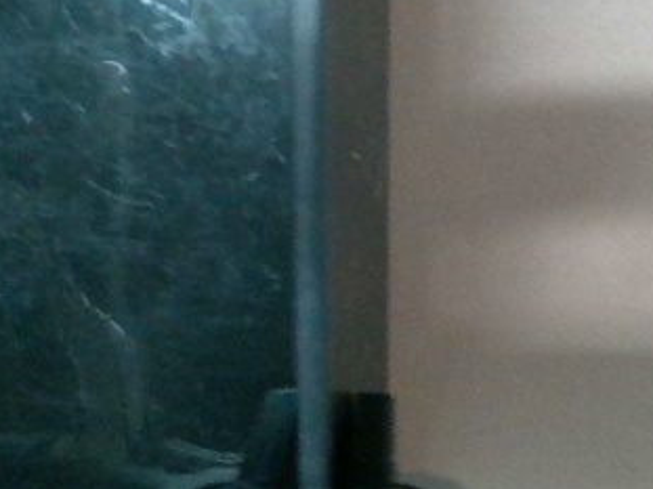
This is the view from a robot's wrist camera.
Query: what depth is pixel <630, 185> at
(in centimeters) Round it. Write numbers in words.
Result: nineteen centimetres
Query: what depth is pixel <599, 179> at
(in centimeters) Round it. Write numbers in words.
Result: nineteen centimetres
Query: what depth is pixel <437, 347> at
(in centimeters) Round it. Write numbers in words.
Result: twenty-one centimetres
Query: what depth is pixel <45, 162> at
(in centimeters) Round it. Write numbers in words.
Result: twenty-two centimetres
